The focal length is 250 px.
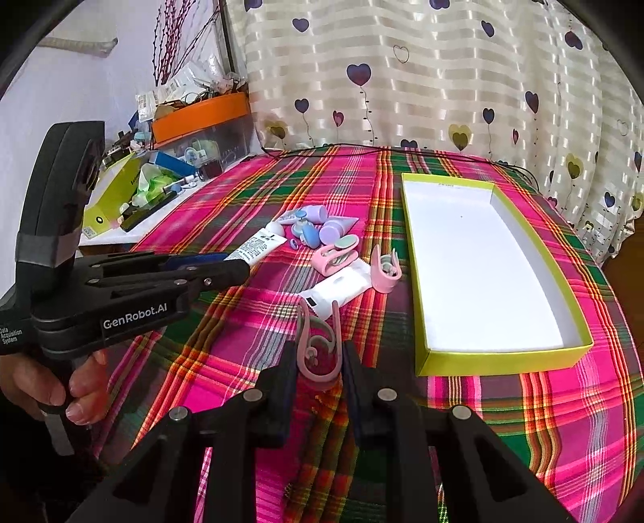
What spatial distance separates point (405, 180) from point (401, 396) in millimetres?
318

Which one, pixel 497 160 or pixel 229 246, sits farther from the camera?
pixel 497 160

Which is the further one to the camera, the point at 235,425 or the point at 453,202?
the point at 453,202

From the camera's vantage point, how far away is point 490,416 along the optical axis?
11.4cm

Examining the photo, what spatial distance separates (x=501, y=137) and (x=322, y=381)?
29.32 inches

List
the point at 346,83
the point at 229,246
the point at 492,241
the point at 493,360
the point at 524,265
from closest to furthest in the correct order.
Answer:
the point at 493,360 < the point at 524,265 < the point at 492,241 < the point at 229,246 < the point at 346,83

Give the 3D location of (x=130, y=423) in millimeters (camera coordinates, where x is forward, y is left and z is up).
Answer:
(135, 158, -117)

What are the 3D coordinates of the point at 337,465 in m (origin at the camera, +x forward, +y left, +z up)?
(0.114, -0.011, -0.105)

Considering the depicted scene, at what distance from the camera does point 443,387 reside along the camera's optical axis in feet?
0.455

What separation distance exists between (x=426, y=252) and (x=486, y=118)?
1.792ft

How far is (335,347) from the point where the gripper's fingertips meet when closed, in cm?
1.3

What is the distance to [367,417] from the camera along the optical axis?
71 millimetres

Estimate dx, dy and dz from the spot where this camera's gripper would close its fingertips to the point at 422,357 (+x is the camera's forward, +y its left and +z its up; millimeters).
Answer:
(8, -62, -10)

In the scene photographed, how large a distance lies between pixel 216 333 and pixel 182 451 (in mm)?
157

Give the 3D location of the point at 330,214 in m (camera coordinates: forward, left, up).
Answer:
(0.319, -0.014, 0.091)

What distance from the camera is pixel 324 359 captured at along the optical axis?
11.8cm

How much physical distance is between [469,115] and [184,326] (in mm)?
734

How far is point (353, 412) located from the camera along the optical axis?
0.076m

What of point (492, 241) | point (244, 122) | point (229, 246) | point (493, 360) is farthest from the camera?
point (244, 122)

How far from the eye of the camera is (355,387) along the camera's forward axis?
84 mm

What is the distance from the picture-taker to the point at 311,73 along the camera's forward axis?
48.8 centimetres

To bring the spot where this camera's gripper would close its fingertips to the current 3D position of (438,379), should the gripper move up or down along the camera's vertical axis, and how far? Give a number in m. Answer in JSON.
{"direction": "down", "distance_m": 0.029}

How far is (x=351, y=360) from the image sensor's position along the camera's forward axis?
101 mm

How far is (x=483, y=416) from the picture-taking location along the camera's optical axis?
0.381 ft

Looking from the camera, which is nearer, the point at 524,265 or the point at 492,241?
the point at 524,265

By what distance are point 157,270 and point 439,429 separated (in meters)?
0.189

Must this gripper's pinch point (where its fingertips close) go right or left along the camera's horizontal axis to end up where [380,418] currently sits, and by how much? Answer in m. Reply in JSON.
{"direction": "right", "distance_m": 0.019}
